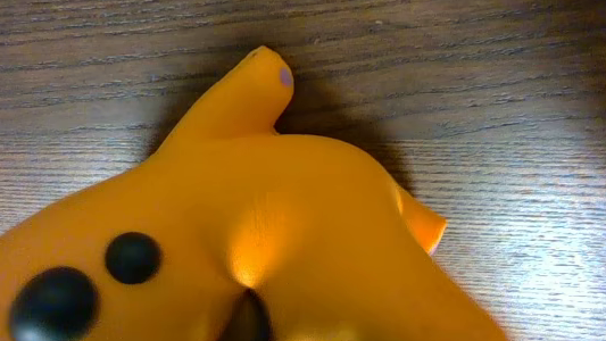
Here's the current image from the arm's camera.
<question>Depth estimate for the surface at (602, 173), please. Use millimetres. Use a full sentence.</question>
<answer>The camera sees the surface at (602, 173) at a depth of 103 mm.</answer>
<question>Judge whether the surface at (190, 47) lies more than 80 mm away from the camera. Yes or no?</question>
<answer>Yes.</answer>
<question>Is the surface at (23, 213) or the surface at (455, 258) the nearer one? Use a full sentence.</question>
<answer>In this photo, of the surface at (23, 213) and the surface at (455, 258), the one closer to the camera is the surface at (455, 258).</answer>
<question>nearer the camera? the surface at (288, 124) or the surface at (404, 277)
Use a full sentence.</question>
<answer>Between the surface at (288, 124) and the surface at (404, 277), the one closer to the camera is the surface at (404, 277).</answer>
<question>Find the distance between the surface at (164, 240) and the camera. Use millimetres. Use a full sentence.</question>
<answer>The z-distance from the camera to the surface at (164, 240) is 68 mm.</answer>
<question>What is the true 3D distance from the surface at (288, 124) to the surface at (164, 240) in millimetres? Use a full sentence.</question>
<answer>The real-world distance between the surface at (288, 124) and the surface at (164, 240) is approximately 55 mm.</answer>
